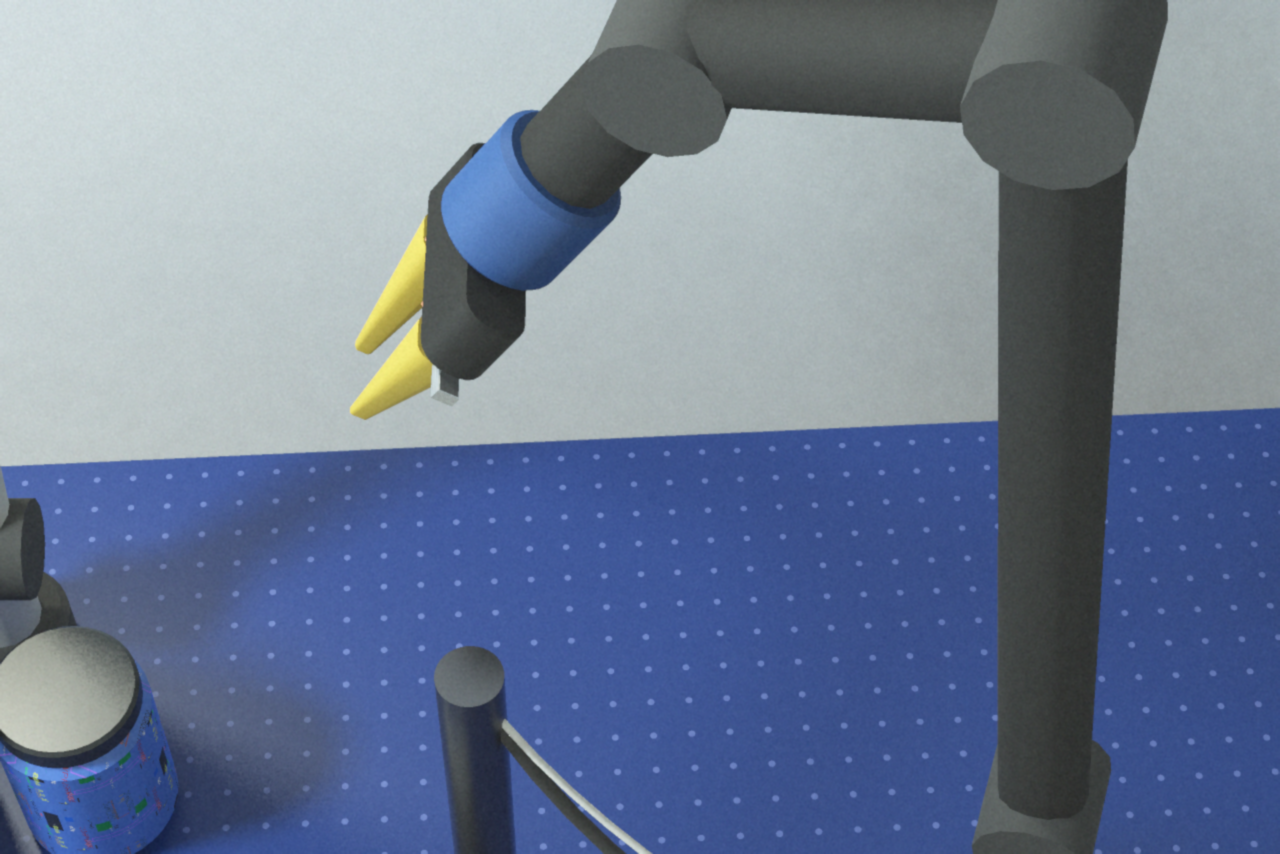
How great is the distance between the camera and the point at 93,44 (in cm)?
153.6

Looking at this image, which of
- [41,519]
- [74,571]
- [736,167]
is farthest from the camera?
[736,167]

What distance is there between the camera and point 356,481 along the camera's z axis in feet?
4.53

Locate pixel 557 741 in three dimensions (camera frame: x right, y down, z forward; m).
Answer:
(-0.045, 0.170, 1.280)

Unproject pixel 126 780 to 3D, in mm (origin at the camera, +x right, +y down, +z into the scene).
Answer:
(-256, 176, 1178)

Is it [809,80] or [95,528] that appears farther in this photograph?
[95,528]

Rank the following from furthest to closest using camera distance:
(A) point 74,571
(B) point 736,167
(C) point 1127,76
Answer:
(B) point 736,167 → (A) point 74,571 → (C) point 1127,76

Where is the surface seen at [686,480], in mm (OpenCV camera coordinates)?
(27, 31, 1383)

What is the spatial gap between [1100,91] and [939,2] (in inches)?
2.92

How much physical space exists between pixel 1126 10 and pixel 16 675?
2.279 ft

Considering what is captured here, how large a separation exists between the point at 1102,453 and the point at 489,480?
0.59m

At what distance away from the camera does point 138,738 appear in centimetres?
116.8

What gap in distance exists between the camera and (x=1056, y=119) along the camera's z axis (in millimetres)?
696

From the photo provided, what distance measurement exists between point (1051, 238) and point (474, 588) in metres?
0.65

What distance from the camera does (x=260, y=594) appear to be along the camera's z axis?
4.375 ft

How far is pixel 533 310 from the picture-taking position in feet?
5.86

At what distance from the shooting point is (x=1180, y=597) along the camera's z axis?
134.0 centimetres

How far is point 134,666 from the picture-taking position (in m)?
1.17

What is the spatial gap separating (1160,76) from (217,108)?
0.64 meters

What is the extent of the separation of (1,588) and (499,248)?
46.3cm

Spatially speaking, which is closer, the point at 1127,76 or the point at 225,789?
the point at 1127,76

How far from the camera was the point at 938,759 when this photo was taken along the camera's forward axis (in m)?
1.28

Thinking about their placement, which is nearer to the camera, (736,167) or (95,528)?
(95,528)
